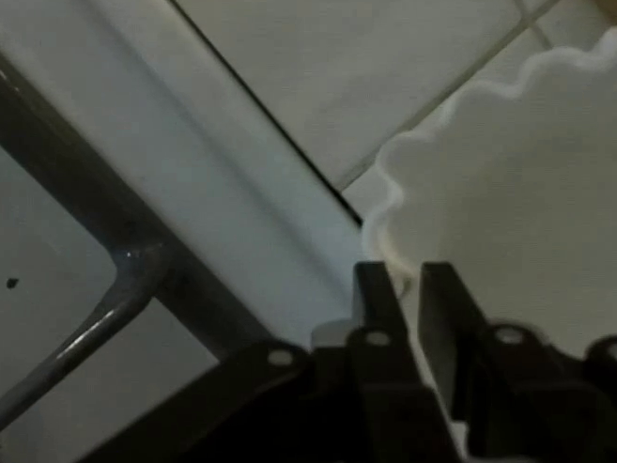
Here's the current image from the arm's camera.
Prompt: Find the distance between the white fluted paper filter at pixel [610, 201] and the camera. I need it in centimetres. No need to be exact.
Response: around 19 cm

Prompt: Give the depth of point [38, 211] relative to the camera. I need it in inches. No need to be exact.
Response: around 9 in

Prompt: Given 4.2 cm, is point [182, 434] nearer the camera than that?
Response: no

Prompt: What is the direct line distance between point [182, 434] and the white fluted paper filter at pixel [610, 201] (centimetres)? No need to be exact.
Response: around 14 cm

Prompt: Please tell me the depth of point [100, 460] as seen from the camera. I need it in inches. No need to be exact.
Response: around 4 in

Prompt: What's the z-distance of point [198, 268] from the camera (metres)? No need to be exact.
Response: around 0.22 m

